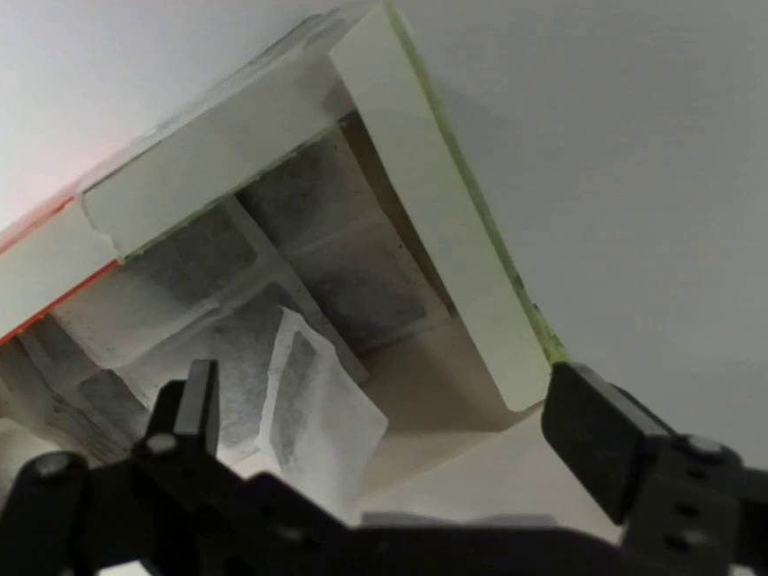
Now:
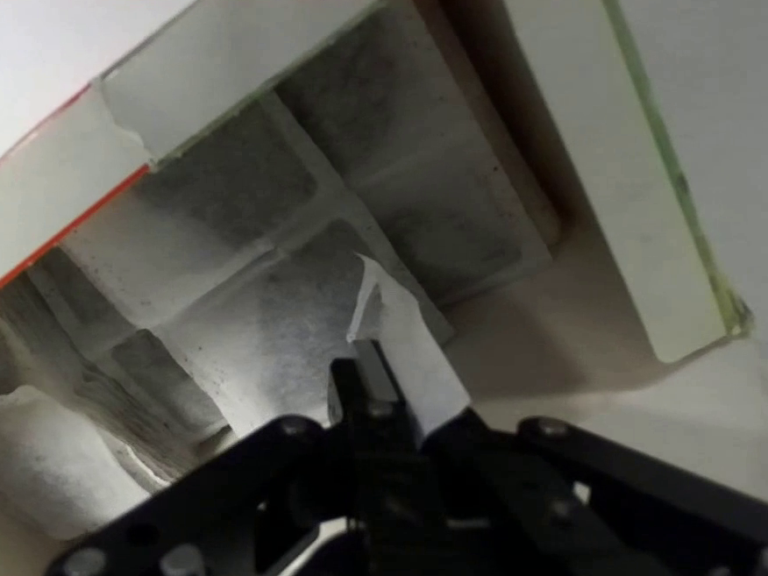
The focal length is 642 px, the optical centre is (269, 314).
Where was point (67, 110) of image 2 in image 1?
[55, 217]
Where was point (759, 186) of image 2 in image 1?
[630, 252]
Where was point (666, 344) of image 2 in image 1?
[513, 398]
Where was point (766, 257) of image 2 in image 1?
[638, 310]
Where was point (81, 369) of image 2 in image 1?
[52, 402]
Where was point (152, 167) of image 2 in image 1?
[120, 261]
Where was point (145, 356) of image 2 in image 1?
[108, 390]
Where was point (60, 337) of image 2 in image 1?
[32, 374]
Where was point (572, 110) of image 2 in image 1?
[437, 228]
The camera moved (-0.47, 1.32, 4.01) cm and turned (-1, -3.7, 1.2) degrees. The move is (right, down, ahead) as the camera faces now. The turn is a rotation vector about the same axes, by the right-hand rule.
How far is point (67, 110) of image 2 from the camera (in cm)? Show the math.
Match in image 1: (55, 217)
Lens distortion: small
Corrected for the turn = (55, 217) rotated by (1, 3.7, -1.2) degrees = (98, 211)
Disparity in y = 211 − 110 = 101 px
Pixels from centre = 211 − 314 = -103 px
Depth = (focal length × move down − pixels from centre × move ahead) ÷ disparity = (642 × 1.32 − (-103) × 4.01) ÷ 101 = (847.44 − (-413.03)) ÷ 101 = 1260.47 ÷ 101 = 12.5 cm
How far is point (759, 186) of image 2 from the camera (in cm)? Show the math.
Match in image 1: (630, 252)
Lens distortion: small
Corrected for the turn = (630, 252) rotated by (1, 3.7, -1.2) degrees = (686, 230)
Disparity in x = 686 − 759 = -73 px
Pixels from centre = 686 − 269 = 417 px
Depth = (focal length × move right − pixels from centre × move ahead) ÷ disparity = (642 × (-0.47) − 417 × 4.01) ÷ (-73) = (-301.74 − 1672.17) ÷ (-73) = -1973.91 ÷ (-73) = 27.0 cm
